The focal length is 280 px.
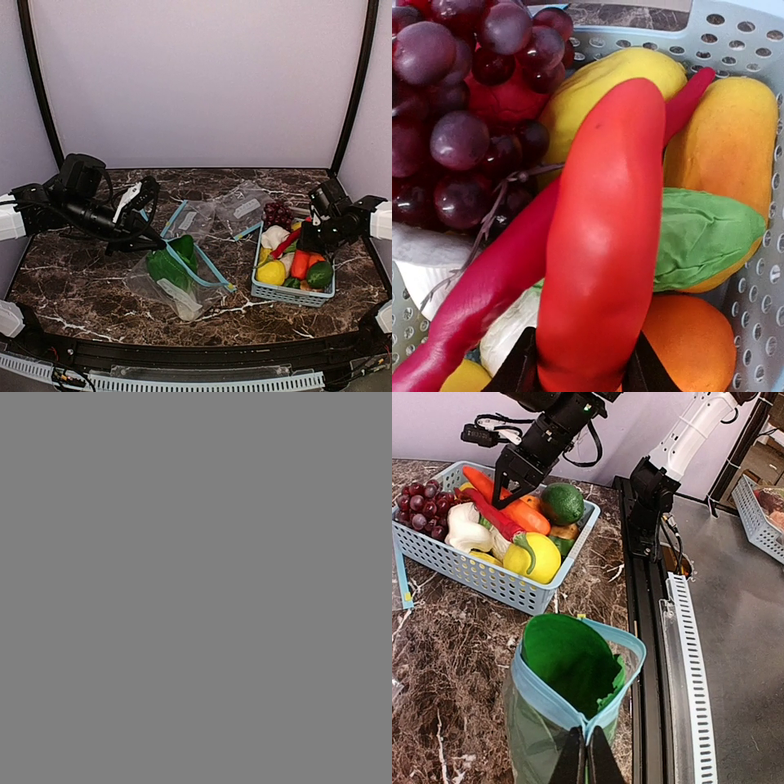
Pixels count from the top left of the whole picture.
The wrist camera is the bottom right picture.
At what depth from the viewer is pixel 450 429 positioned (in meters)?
0.61

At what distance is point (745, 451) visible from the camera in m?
0.60

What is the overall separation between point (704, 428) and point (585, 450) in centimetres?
35.0

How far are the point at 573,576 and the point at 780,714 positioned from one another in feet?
1.45

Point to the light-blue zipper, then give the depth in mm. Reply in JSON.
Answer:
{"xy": [545, 702], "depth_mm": 97}

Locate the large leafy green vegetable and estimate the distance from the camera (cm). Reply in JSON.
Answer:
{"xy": [569, 660], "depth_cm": 13.6}

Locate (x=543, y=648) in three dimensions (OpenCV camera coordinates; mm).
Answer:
(-21, 29, 130)

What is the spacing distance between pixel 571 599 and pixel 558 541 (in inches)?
3.61

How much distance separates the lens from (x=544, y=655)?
5.18 inches

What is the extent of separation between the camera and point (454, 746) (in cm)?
25.9

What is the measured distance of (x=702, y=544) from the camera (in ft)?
2.02

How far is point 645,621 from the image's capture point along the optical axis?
17.20 inches

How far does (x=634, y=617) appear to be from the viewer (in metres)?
0.44

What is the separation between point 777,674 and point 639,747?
31.6 cm

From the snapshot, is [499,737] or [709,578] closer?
[499,737]

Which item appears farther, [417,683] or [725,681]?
[725,681]

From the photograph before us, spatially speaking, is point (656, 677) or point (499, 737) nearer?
point (499, 737)

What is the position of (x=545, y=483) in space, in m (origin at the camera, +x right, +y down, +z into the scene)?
(-0.100, -0.246, 0.626)

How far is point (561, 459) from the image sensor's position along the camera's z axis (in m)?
0.69
